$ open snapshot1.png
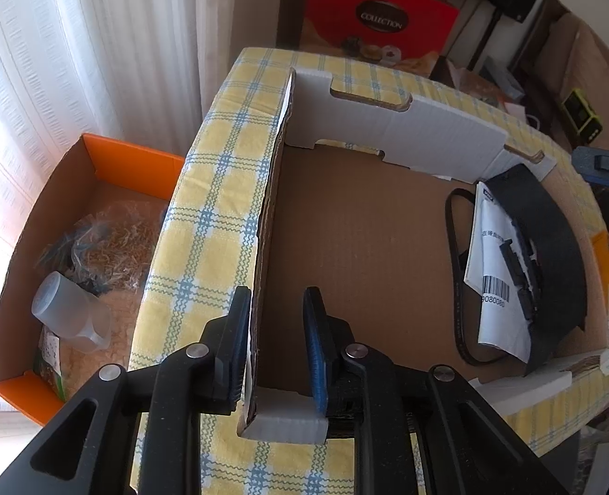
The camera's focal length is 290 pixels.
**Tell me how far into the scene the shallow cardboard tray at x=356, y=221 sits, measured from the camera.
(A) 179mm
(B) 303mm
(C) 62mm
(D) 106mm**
(A)

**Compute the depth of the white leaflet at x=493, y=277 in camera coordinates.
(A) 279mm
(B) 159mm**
(B)

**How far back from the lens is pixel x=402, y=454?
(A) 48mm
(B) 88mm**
(A)

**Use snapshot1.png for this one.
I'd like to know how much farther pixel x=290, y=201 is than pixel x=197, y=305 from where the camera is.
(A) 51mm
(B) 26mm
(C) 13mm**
(B)

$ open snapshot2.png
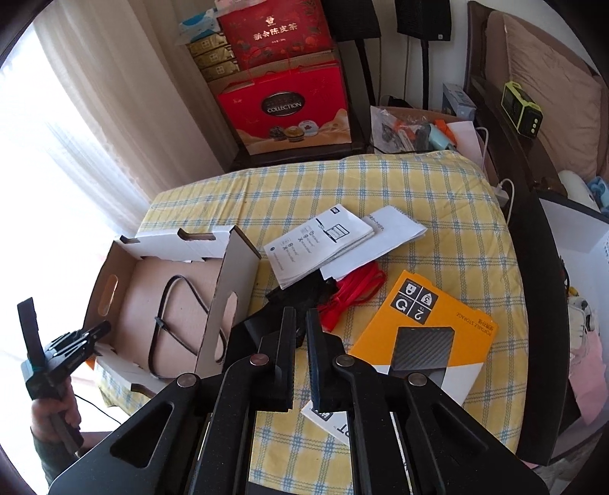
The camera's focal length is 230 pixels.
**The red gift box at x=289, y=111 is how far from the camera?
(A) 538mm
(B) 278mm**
(A)

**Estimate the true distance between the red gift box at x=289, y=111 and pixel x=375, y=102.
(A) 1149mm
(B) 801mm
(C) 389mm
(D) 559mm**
(C)

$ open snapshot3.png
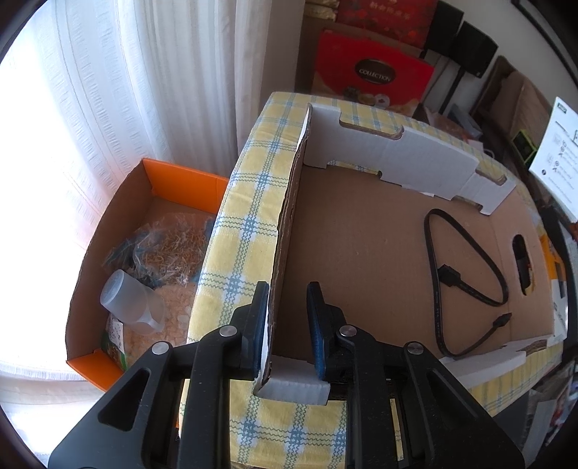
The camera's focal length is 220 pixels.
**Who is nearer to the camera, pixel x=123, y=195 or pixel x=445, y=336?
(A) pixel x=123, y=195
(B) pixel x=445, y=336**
(B)

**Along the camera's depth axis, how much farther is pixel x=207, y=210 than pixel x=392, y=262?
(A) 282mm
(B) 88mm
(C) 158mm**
(C)

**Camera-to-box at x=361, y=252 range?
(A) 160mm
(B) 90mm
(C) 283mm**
(A)

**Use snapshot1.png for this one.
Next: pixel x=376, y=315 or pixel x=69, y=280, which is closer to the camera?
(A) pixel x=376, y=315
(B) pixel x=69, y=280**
(A)

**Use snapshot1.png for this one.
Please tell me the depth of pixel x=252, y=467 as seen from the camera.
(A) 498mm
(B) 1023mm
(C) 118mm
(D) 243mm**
(C)

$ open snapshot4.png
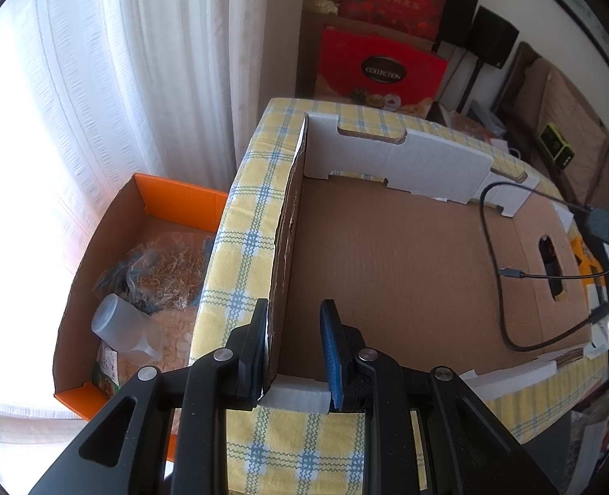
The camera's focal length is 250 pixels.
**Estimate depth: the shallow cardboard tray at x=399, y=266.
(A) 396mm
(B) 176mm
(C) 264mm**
(B)

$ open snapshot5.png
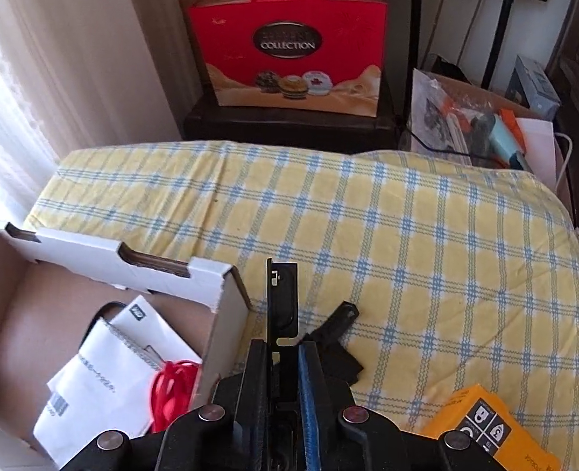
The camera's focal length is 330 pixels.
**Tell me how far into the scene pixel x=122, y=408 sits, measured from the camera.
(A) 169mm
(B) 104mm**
(A)

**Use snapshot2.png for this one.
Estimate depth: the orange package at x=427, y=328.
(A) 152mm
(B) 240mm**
(A)

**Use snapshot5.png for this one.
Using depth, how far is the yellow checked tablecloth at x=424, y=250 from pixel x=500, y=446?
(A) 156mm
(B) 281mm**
(A)

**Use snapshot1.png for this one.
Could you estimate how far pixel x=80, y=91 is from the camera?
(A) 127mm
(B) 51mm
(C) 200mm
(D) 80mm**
(C)

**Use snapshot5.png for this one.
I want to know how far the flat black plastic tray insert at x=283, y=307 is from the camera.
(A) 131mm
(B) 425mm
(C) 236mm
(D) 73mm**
(A)

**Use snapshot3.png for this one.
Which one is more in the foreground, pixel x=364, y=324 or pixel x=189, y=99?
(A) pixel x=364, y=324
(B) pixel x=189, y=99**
(A)

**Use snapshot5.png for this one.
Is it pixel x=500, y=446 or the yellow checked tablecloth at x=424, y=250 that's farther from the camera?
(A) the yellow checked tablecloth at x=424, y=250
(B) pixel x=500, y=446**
(A)

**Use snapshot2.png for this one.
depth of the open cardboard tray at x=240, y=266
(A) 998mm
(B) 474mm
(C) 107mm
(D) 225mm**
(D)

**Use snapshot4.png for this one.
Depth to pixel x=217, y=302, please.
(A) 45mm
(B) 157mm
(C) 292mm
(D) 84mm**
(B)

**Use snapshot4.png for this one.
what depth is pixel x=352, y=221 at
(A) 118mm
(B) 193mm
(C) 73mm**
(B)

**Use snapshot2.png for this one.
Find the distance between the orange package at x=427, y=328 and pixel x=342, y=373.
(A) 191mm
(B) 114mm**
(B)

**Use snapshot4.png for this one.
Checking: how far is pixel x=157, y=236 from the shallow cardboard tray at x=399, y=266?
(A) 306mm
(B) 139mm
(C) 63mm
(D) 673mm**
(A)

